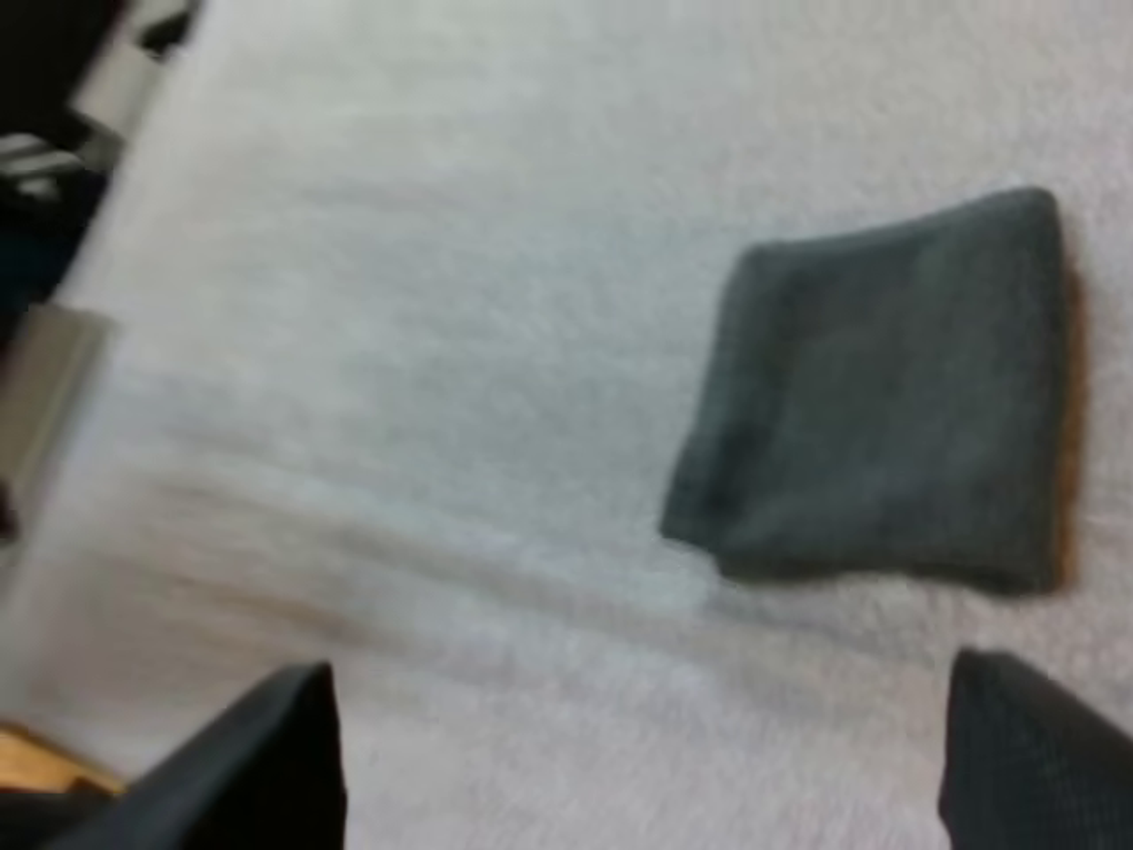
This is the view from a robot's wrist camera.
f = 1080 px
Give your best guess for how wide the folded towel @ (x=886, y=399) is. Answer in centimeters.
14.9
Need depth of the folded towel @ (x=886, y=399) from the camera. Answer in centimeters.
44.4
